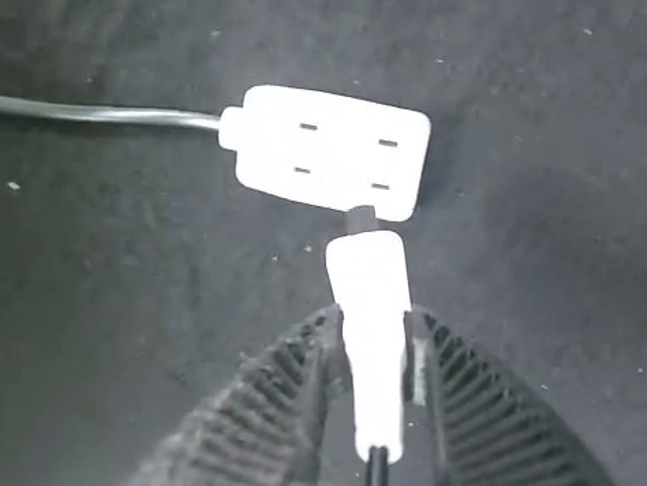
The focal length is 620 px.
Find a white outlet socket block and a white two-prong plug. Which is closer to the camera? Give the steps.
White outlet socket block: pixel (332, 150), depth ≈ 16.9 cm
White two-prong plug: pixel (371, 284), depth ≈ 12.8 cm
Compare the depths: 12.8 < 16.9
Answer: white two-prong plug
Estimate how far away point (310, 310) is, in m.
0.197
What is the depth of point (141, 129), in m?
0.182
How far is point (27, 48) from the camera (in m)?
0.176
